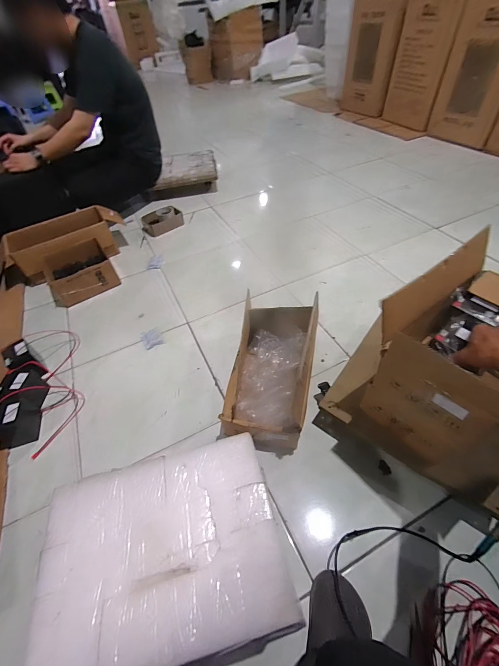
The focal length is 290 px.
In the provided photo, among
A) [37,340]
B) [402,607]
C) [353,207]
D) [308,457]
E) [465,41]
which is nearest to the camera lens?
[402,607]

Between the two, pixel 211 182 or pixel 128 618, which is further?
pixel 211 182

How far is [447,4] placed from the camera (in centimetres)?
163.1

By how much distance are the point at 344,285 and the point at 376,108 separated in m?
1.991

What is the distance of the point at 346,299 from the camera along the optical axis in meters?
1.080

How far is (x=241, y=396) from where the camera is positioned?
0.810 m

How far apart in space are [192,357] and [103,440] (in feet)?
1.104

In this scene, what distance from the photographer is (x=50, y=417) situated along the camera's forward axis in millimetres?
840

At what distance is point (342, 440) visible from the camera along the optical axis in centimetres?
74.7

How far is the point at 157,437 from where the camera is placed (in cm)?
78.1

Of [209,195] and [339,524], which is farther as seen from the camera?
[209,195]

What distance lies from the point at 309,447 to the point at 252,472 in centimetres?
36.9

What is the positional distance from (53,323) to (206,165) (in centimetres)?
121.0

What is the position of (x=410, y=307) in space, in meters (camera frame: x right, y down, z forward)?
(0.282, -0.045, 0.512)

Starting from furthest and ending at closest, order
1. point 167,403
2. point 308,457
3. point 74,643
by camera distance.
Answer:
point 167,403
point 308,457
point 74,643

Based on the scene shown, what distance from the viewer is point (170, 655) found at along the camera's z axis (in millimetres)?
299

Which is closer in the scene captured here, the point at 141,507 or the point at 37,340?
the point at 141,507

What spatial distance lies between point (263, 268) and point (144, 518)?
991 millimetres

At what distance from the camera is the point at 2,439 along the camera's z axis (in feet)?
2.583

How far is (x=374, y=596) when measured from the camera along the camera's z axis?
0.544 metres

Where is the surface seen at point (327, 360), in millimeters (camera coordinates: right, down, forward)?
(239, 85, 896)

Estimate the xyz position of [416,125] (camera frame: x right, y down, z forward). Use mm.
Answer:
(1164, -1450, 2040)

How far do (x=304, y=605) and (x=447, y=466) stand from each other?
0.389m
